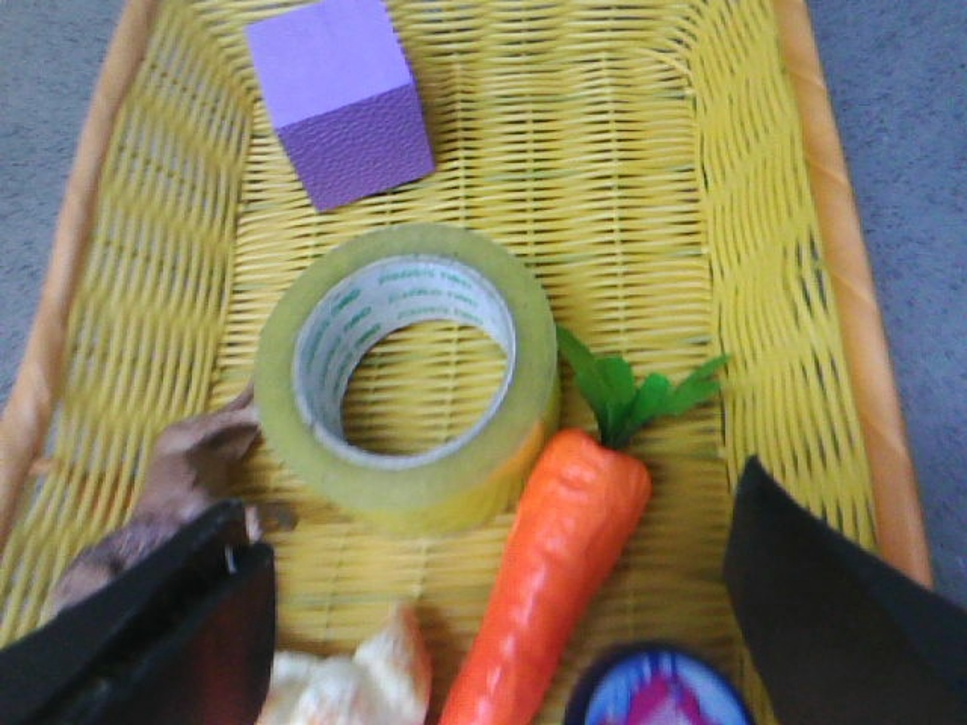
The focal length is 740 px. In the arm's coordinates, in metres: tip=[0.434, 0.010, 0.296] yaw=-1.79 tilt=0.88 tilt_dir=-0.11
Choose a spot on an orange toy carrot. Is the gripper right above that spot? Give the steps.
Orange toy carrot: pixel (552, 561)
Going straight down, the gripper lands at: (557, 660)
Error right in the image ≈ 0.001 m
Error up in the image ≈ 0.028 m
Image right, in the arm's axes = (cos(yaw), sin(yaw)) = (cos(-1.79), sin(-1.79)) = (-0.217, -0.976)
Image up, in the arm's axes = (-sin(yaw), cos(yaw)) = (0.976, -0.217)
Move = error right · image right + error up · image up = 0.001 · (-0.217, -0.976) + 0.028 · (0.976, -0.217) = (0.027, -0.007) m
New position = tip + move = (0.434, 0.010) + (0.027, -0.007) = (0.461, 0.003) m
Distance to move = √(0.027² + (-0.007)²) = 0.028 m
Lined up (within 0.02 m)? 0.028 ≥ 0.02, so no
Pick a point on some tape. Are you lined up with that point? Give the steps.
Tape: pixel (405, 370)
Going straight down, the gripper lands at: (557, 660)
Error right in the image ≈ -0.060 m
Error up in the image ≈ 0.121 m
Image right, in the arm's axes = (cos(yaw), sin(yaw)) = (cos(-1.79), sin(-1.79)) = (-0.217, -0.976)
Image up, in the arm's axes = (-sin(yaw), cos(yaw)) = (0.976, -0.217)
Move = error right · image right + error up · image up = -0.060 · (-0.217, -0.976) + 0.121 · (0.976, -0.217) = (0.131, 0.032) m
New position = tip + move = (0.434, 0.010) + (0.131, 0.032) = (0.565, 0.042) m
Distance to move = √(0.131² + 0.032²) = 0.135 m
Lined up (within 0.02 m)? 0.135 ≥ 0.02, so no
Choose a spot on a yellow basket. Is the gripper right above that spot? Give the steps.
Yellow basket: pixel (763, 257)
Going straight down, the gripper lands at: (557, 660)
Error right in the image ≈ 0.088 m
Error up in the image ≈ 0.135 m
Image right, in the arm's axes = (cos(yaw), sin(yaw)) = (cos(-1.79), sin(-1.79)) = (-0.217, -0.976)
Image up, in the arm's axes = (-sin(yaw), cos(yaw)) = (0.976, -0.217)
Move = error right · image right + error up · image up = 0.088 · (-0.217, -0.976) + 0.135 · (0.976, -0.217) = (0.113, -0.115) m
New position = tip + move = (0.434, 0.010) + (0.113, -0.115) = (0.547, -0.105) m
Distance to move = √(0.113² + (-0.115)²) = 0.161 m
Lined up (within 0.02 m)? 0.161 ≥ 0.02, so no
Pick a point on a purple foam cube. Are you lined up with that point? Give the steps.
Purple foam cube: pixel (340, 103)
Going straight down, the gripper lands at: (557, 660)
Error right in the image ≈ -0.071 m
Error up in the image ≈ 0.203 m
Image right, in the arm's axes = (cos(yaw), sin(yaw)) = (cos(-1.79), sin(-1.79)) = (-0.217, -0.976)
Image up, in the arm's axes = (-sin(yaw), cos(yaw)) = (0.976, -0.217)
Move = error right · image right + error up · image up = -0.071 · (-0.217, -0.976) + 0.203 · (0.976, -0.217) = (0.214, 0.025) m
New position = tip + move = (0.434, 0.010) + (0.214, 0.025) = (0.648, 0.035) m
Distance to move = √(0.214² + 0.025²) = 0.215 m
Lined up (within 0.02 m)? 0.215 ≥ 0.02, so no
